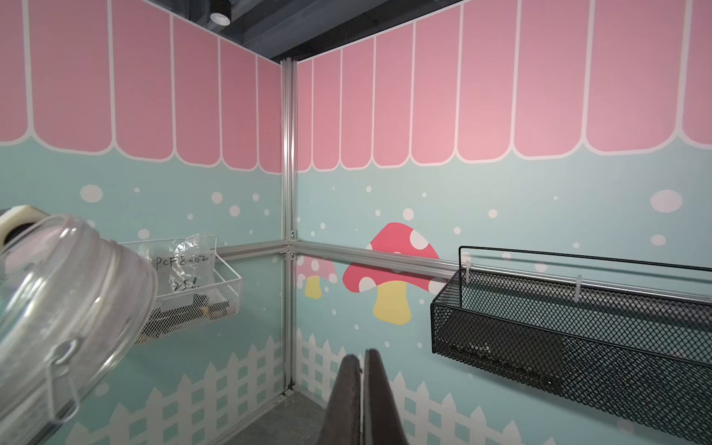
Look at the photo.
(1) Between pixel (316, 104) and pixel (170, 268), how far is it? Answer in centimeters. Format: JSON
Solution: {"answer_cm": 55.4}
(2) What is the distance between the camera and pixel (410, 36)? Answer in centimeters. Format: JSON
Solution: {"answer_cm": 62.1}
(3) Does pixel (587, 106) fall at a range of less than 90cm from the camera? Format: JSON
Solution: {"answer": true}
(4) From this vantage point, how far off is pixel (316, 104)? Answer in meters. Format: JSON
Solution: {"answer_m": 0.813}
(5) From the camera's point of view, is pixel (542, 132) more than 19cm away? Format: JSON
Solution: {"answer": true}
